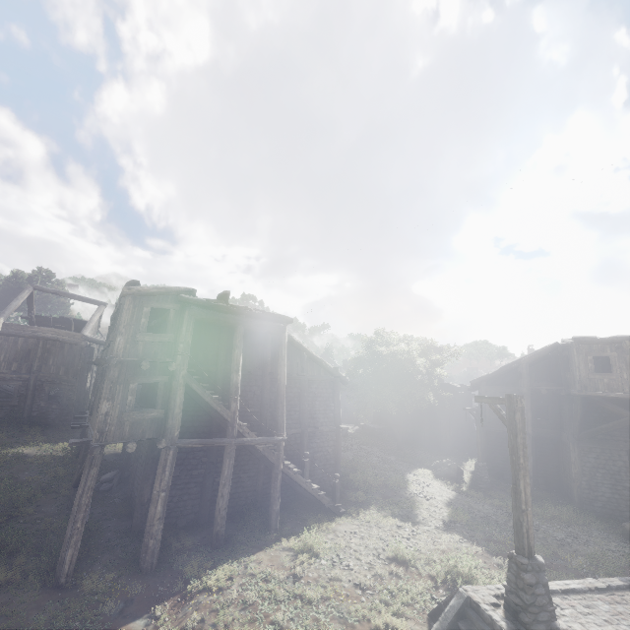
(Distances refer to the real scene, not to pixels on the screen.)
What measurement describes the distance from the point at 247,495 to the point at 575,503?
18.2 m

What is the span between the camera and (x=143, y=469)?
12938mm

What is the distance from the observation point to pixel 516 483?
7.48 metres

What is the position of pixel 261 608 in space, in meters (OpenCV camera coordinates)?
(-1.52, 8.32, 8.91)

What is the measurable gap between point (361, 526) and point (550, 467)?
54.7 feet

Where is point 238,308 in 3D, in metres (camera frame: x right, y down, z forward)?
(-3.13, -0.26, 12.94)

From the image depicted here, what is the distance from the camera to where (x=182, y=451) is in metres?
13.7

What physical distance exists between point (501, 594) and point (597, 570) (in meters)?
7.65

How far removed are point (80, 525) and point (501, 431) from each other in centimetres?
2416

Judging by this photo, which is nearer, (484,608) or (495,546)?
(484,608)

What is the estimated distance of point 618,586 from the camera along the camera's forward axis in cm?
823

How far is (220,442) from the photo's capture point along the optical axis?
12570 mm

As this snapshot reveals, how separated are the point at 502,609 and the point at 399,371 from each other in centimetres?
2109

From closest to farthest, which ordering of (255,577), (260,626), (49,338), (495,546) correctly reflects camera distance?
(260,626) → (255,577) → (495,546) → (49,338)

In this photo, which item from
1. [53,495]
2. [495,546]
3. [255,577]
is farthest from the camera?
[53,495]

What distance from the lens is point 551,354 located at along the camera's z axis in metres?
22.3

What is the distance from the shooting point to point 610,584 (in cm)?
825

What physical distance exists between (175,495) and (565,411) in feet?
73.5

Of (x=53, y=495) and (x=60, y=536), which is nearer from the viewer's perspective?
(x=60, y=536)

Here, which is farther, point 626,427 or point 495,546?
point 626,427

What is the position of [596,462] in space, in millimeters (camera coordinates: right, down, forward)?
(15864, 8307, 17781)

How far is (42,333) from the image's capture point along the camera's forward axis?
20.6 m

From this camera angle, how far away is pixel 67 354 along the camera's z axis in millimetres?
21125
